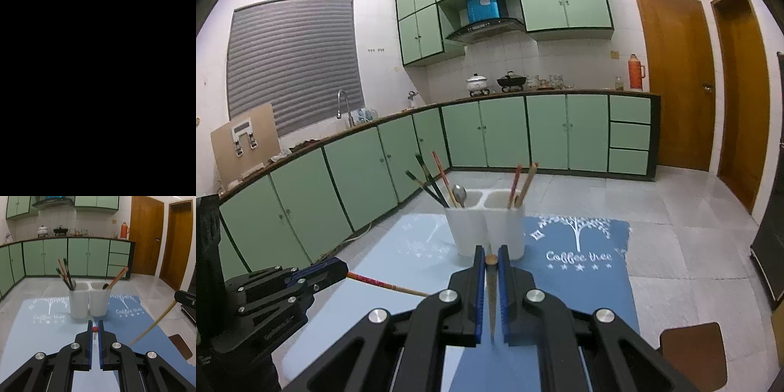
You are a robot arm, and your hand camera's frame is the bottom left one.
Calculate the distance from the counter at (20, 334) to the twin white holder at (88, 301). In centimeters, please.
About 27.8 cm.
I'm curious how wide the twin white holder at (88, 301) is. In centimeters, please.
About 14.4 cm.
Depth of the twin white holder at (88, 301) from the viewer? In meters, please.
About 0.411 m.
